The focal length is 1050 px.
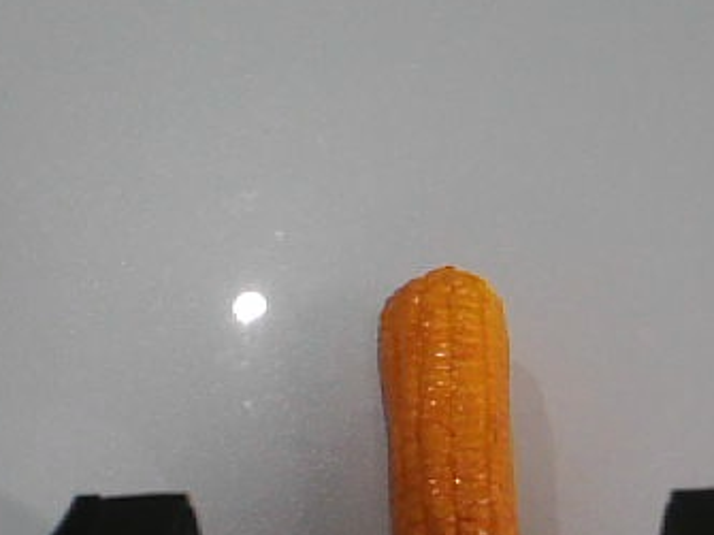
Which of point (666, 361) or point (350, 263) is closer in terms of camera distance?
point (666, 361)

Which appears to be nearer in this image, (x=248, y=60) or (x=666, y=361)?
(x=666, y=361)

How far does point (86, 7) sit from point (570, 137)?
0.238 meters

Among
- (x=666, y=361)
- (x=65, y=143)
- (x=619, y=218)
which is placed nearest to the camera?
(x=666, y=361)

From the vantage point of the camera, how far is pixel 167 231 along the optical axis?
43.0cm

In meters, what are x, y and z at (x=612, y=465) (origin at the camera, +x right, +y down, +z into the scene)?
(0.087, 0.067, 0.351)

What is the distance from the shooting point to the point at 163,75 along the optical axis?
1.557 feet

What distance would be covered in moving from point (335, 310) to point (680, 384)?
0.424 feet

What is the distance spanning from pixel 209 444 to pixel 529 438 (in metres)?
0.114

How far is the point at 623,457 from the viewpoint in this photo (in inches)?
13.86

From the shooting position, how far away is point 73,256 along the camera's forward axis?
1.414 feet

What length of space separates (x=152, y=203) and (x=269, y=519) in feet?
0.482

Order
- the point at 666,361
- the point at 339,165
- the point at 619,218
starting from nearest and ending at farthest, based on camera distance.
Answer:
the point at 666,361 < the point at 619,218 < the point at 339,165

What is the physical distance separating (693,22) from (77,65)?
0.273m

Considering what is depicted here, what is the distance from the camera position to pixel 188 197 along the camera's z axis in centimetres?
43.7

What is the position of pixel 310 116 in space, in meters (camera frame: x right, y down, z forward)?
(-0.020, -0.064, 0.449)

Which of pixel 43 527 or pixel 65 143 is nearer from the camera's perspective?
pixel 43 527

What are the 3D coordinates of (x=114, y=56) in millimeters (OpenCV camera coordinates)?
(-110, -96, 485)

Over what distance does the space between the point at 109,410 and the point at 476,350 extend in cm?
14.4

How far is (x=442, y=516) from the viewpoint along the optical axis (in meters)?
0.310

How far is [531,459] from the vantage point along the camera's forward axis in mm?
357

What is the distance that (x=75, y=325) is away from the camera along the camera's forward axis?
414mm

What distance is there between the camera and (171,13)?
493 mm
